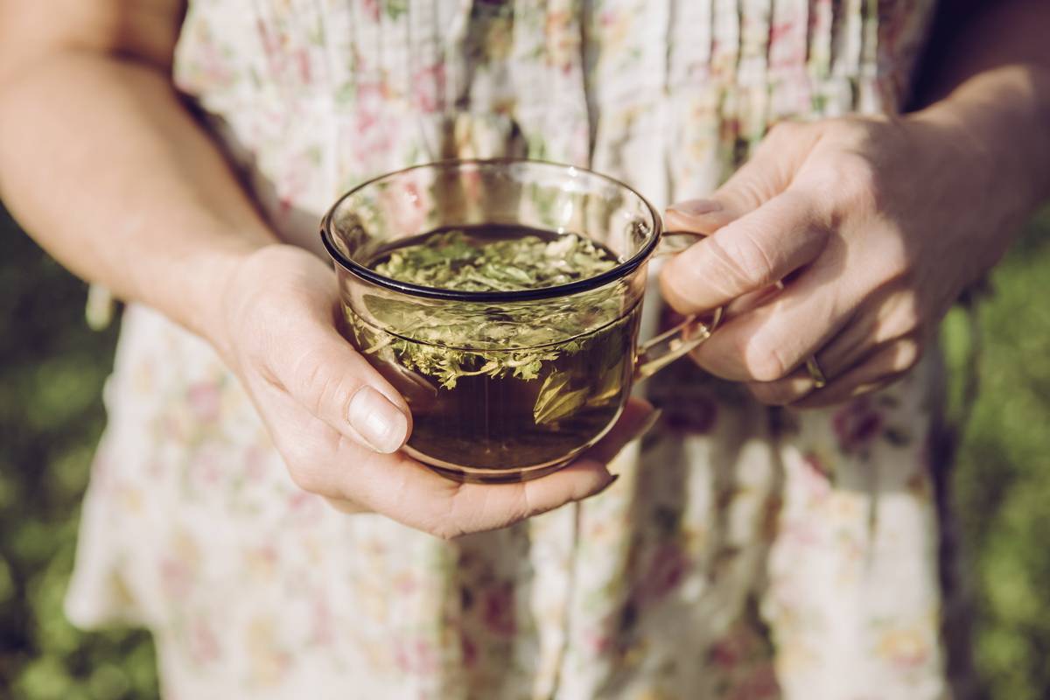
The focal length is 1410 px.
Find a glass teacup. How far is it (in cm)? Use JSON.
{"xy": [504, 339], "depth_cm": 35.9}
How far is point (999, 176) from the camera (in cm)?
46.3
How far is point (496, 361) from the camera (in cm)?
36.2
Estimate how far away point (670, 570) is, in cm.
51.9
